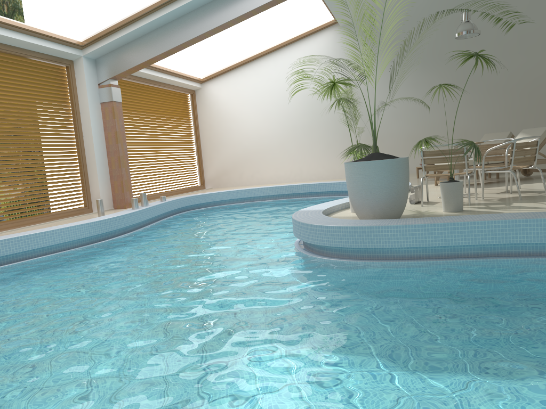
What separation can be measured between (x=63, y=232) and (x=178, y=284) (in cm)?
313

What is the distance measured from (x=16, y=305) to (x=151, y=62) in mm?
6578

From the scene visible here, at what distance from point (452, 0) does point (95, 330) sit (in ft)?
39.9

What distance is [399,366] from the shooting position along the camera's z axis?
86.6 inches

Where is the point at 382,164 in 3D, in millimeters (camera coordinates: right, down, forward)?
(1069, -393, 4612)

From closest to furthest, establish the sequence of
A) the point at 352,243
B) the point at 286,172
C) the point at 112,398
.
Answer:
the point at 112,398 < the point at 352,243 < the point at 286,172

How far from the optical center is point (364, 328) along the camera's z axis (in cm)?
271

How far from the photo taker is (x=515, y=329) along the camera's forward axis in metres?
2.50

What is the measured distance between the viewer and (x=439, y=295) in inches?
125

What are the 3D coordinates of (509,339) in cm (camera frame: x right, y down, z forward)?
(119, 68, 238)

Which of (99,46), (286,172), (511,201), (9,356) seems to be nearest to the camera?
(9,356)

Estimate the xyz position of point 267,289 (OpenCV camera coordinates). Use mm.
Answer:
(-40, 666, 3702)

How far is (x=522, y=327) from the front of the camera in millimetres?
2515

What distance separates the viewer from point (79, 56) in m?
9.15

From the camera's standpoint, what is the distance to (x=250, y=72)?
13.8 m

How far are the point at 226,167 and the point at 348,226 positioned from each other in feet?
33.8

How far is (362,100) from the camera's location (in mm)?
12935

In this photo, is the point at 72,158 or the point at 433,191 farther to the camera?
the point at 72,158

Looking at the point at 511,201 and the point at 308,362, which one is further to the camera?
the point at 511,201

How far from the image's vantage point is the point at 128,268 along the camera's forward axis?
501 centimetres

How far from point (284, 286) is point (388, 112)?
10.0 m

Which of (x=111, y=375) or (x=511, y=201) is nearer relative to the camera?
(x=111, y=375)

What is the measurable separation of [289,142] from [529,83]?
6.32 meters
